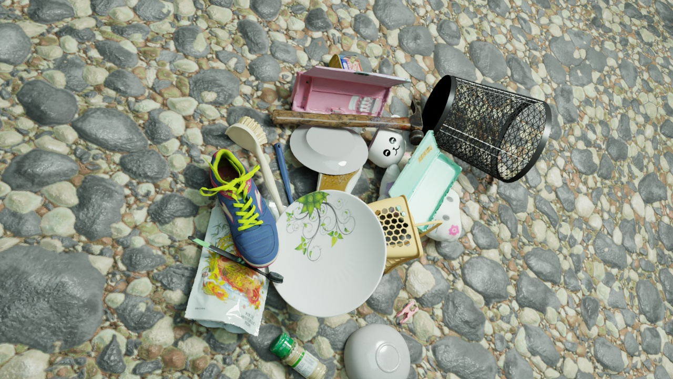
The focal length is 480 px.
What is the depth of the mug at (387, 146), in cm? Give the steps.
Edges: (386, 128), (386, 168)
Physical span ≈ 9.0 cm
Span in pixels = 168 − 128 = 40 px
Distance from the camera = focal length × physical span ÷ span in pixels = 480 × 9.0 ÷ 40 = 108.0 cm
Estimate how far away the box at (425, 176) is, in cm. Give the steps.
Edges: (432, 130), (389, 196)
Physical span ≈ 16.8 cm
Span in pixels = √((432 − 389)² + (196 − 130)²) = 79 px
Distance from the camera = focal length × physical span ÷ span in pixels = 480 × 16.8 ÷ 79 = 102.1 cm
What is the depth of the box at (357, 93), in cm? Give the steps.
Edges: (297, 73), (402, 83)
Physical span ≈ 23.5 cm
Span in pixels = √((402 − 297)² + (83 − 73)²) = 105 px
Distance from the camera = focal length × physical span ÷ span in pixels = 480 × 23.5 ÷ 105 = 107.4 cm
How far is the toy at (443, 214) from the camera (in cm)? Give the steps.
Edges: (378, 196), (464, 232)
Physical span ≈ 20.7 cm
Span in pixels = √((464 − 378)² + (232 − 196)²) = 93 px
Distance from the camera = focal length × physical span ÷ span in pixels = 480 × 20.7 ÷ 93 = 106.8 cm
